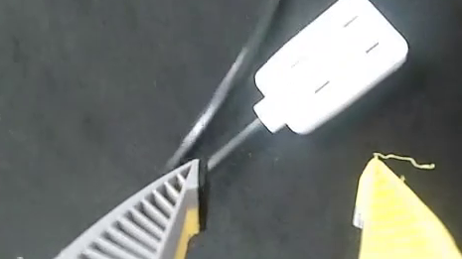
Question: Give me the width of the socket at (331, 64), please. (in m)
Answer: Roughly 0.032 m.

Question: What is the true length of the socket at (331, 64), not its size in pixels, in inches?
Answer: Somewhere around 2.3 in.

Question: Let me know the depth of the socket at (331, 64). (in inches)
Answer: It's 6.2 in away.

